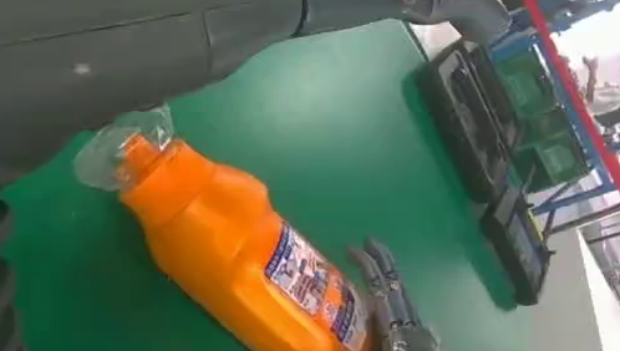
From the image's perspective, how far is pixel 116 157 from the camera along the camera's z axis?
1.012ft

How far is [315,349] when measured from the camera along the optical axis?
1.113 ft

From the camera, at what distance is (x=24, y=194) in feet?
0.96

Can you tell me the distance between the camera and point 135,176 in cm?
30.7

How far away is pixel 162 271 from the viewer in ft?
1.09

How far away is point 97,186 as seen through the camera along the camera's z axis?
12.48 inches

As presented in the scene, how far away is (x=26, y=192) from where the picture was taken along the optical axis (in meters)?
0.29
